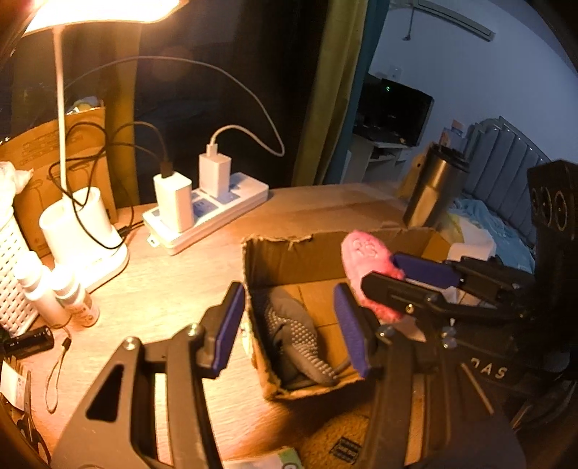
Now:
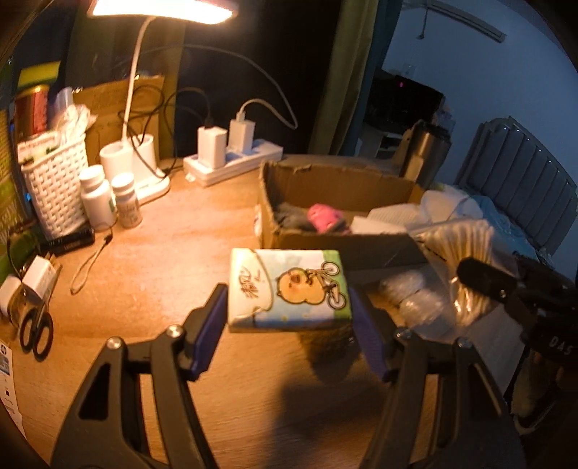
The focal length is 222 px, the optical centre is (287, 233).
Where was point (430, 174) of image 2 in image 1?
[445, 208]
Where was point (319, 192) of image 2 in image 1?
[321, 265]
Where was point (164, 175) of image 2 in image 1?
[120, 242]
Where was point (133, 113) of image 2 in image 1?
[73, 161]
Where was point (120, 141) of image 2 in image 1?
[62, 201]
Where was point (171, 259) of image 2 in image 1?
hidden
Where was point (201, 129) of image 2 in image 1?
[157, 178]
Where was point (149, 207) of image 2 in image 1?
[106, 294]
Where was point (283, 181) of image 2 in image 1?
[274, 259]
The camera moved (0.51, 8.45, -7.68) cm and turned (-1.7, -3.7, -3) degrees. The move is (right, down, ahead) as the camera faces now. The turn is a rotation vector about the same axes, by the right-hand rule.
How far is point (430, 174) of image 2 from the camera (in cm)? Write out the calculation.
In image 1: (445, 208)
Lens distortion: too large to triangulate
Estimated depth ≈ 37.7 cm
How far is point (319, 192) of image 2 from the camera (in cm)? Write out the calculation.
In image 1: (321, 265)
Lens distortion: small
With the camera's turn undone = (321, 265) rotated by (1.7, 3.7, 3) degrees = (334, 261)
Disparity in y = 261 − 192 = 69 px
Pixels from centre = 261 − 233 = 28 px
Depth = (focal length × move down − pixels from centre × move ahead) / disparity = (222 × 8.45 − 28 × (-7.68)) / 69 = (1875.9 − (-215.04)) / 69 = 2090.94 / 69 = 30.3 cm
